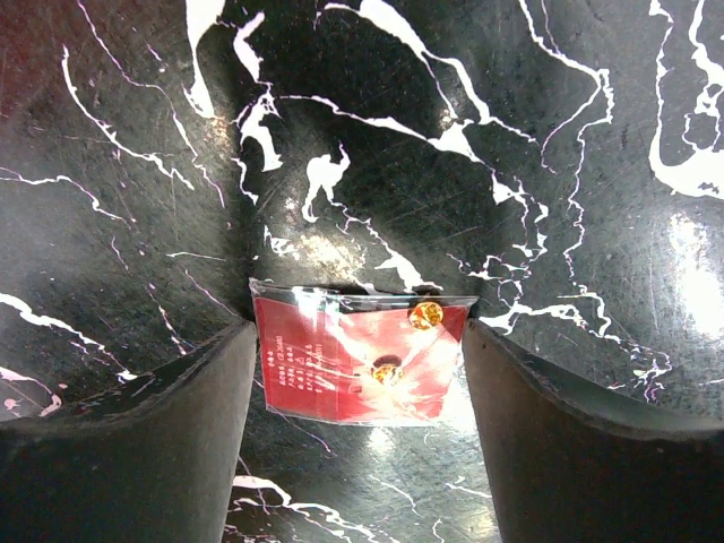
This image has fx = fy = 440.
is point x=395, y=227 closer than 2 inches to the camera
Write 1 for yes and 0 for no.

0

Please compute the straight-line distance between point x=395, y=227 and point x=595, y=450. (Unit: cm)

7.8 centimetres

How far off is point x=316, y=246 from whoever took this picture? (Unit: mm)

130 millimetres

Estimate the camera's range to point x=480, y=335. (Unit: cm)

12.9 centimetres

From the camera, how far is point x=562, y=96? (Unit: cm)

10.4 centimetres

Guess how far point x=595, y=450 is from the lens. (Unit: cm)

6.5 centimetres

